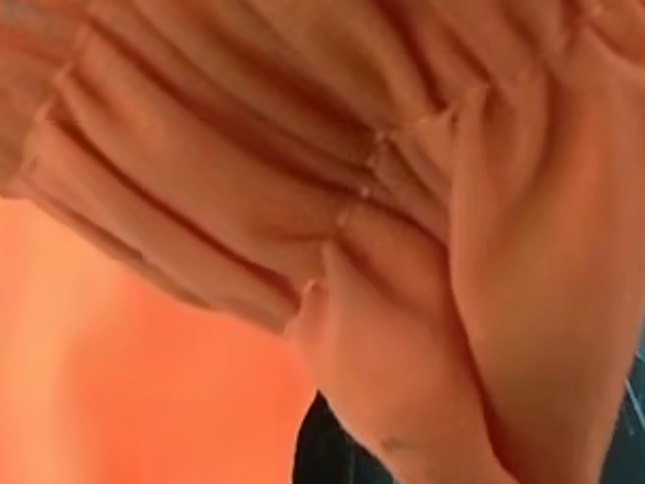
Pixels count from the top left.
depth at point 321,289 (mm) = 68
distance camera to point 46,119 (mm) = 72
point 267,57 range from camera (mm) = 66
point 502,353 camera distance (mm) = 61
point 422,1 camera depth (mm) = 63
